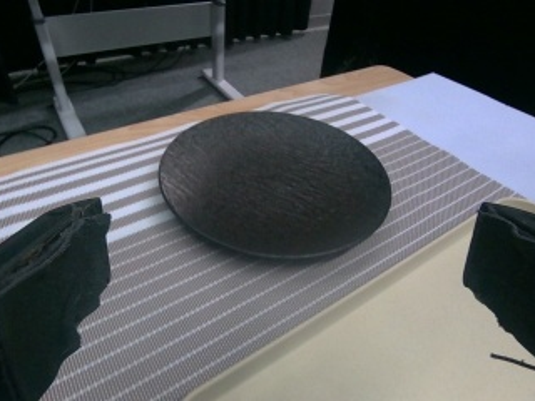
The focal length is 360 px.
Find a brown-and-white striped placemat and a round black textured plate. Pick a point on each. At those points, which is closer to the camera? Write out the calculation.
Brown-and-white striped placemat: pixel (201, 303), depth ≈ 25.0 cm
Round black textured plate: pixel (275, 186), depth ≈ 33.6 cm
Comparison: 25.0 < 33.6
Answer: brown-and-white striped placemat
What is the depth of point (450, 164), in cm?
40.1
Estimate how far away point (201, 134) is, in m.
0.370
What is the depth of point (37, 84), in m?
1.771
